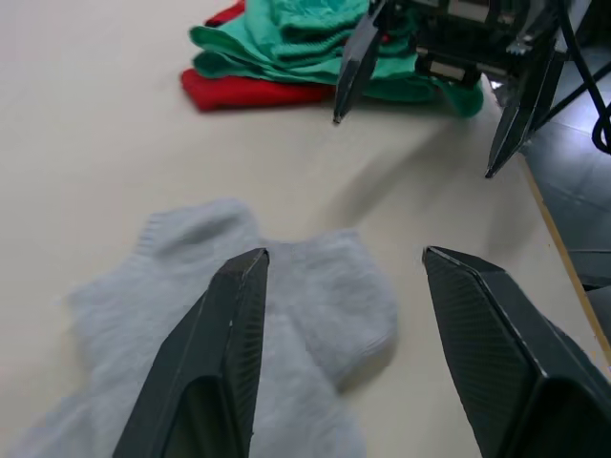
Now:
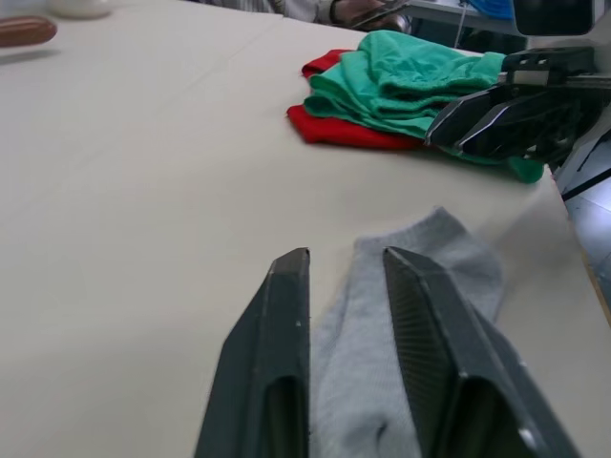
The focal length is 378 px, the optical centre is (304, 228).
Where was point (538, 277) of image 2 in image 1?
[481, 232]
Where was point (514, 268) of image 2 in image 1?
[450, 227]
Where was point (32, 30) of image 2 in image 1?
out of view
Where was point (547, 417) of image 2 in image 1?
on the gripper
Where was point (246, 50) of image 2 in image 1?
[143, 15]
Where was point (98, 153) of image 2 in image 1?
out of view
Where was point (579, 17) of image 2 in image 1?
out of view
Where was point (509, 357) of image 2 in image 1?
on the gripper
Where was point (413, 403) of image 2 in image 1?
on the gripper
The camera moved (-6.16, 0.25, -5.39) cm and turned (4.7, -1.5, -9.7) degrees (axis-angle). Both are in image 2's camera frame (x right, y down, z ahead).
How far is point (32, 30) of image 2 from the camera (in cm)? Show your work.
Same point in image 1: out of view, so can't triangulate
Depth: about 42.3 cm
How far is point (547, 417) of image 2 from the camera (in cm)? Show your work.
Same point in image 1: it moves with the camera, so can't triangulate
Depth: about 5.6 cm
